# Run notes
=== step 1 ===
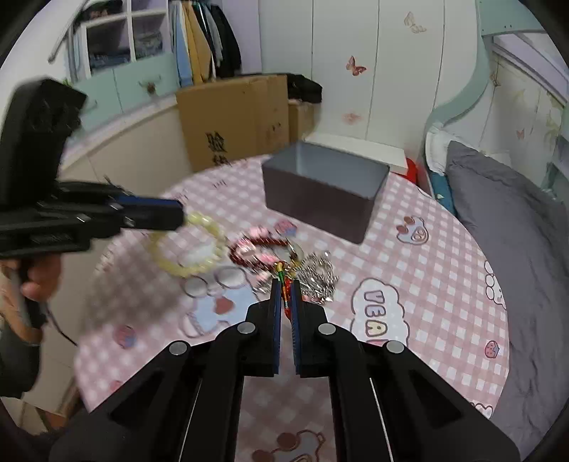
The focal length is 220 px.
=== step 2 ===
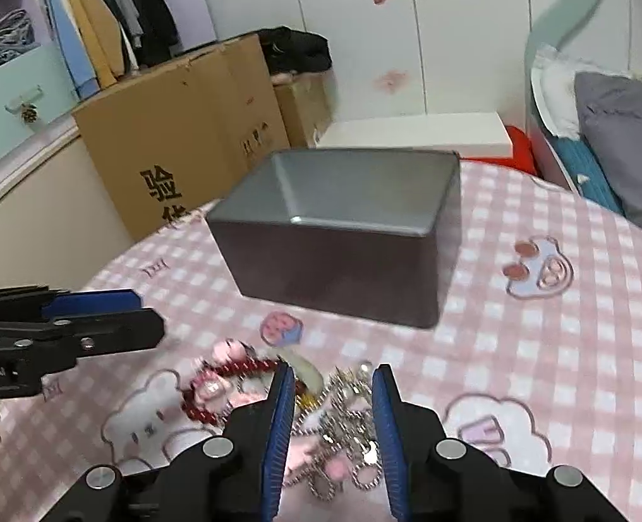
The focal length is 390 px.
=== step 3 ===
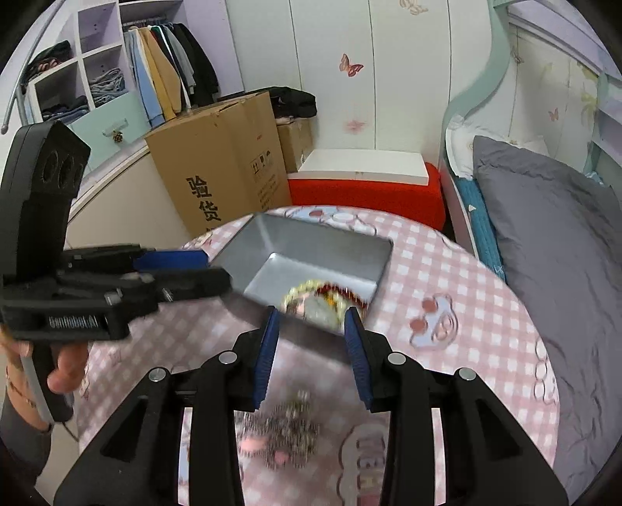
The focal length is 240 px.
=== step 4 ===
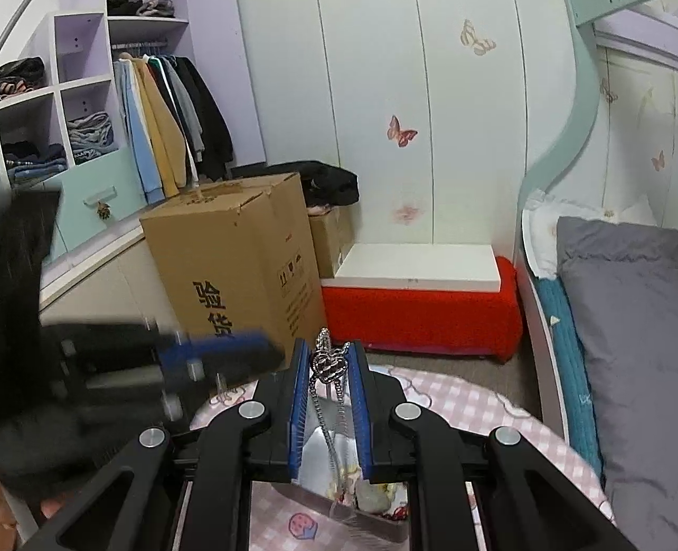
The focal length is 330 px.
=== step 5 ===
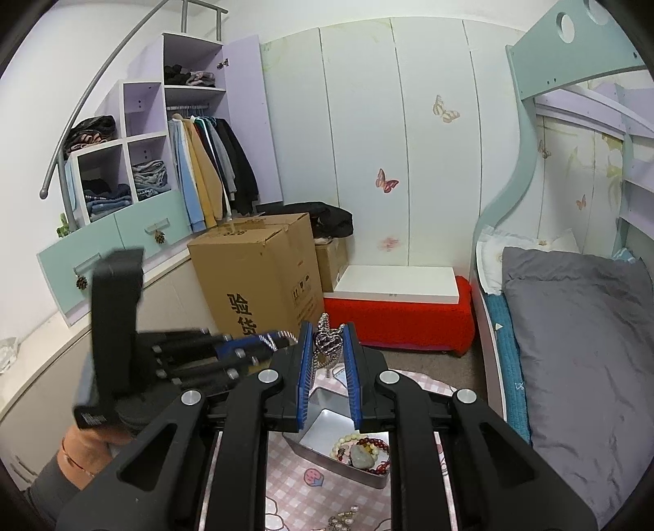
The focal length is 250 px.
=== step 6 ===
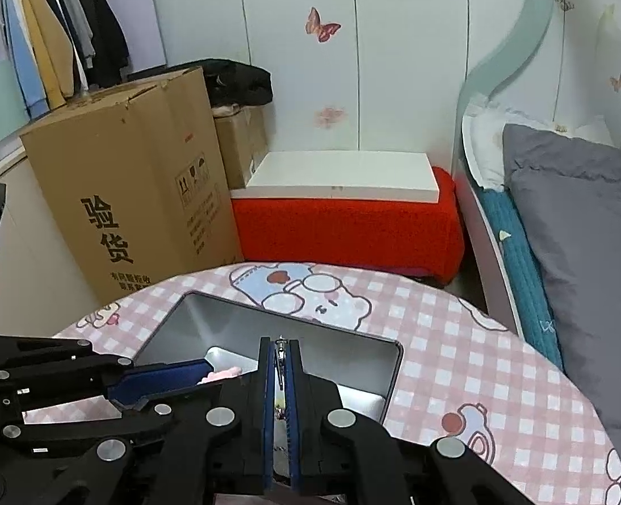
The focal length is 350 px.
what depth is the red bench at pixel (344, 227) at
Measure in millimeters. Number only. 1117
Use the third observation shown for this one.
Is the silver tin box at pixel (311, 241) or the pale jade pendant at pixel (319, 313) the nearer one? pale jade pendant
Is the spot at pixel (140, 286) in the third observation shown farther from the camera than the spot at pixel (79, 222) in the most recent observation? no
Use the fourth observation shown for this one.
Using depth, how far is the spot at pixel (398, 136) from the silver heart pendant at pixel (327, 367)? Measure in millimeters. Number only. 1258
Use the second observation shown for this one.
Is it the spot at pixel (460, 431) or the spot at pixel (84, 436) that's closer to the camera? spot at pixel (460, 431)
